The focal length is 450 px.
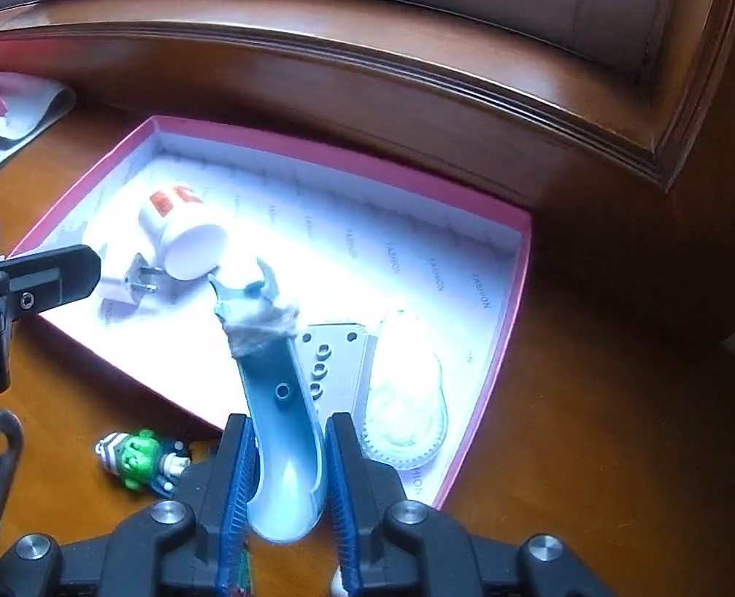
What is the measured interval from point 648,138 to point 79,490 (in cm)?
33.4

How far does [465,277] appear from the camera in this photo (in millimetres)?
248

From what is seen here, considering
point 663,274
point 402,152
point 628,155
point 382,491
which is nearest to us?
point 382,491

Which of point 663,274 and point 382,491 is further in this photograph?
point 663,274

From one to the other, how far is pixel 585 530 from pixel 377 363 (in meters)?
0.133

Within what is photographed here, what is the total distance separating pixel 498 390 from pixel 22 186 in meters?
0.402

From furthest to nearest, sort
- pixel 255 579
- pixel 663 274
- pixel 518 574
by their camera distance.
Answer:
pixel 663 274 → pixel 255 579 → pixel 518 574

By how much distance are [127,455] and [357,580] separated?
148 mm

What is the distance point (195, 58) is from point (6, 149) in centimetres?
24.5

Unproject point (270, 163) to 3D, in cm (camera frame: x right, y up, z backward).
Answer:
(-6.3, 9.2, -28.8)

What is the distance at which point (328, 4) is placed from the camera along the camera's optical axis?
0.265 meters

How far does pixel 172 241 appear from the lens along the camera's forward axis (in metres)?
0.210

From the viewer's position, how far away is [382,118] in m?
0.242

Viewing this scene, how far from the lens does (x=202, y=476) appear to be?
0.084m

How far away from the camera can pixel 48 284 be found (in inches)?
4.20

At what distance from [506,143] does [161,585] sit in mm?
226

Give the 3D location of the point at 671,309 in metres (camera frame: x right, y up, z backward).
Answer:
(0.181, -0.005, -0.221)

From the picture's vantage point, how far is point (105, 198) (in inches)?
10.85

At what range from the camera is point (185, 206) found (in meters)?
0.219

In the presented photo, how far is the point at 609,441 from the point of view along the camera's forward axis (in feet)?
0.656

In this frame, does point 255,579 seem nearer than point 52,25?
Yes

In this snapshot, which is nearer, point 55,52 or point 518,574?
point 518,574

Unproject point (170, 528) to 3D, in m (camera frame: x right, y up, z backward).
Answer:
(-0.033, -0.040, -0.065)
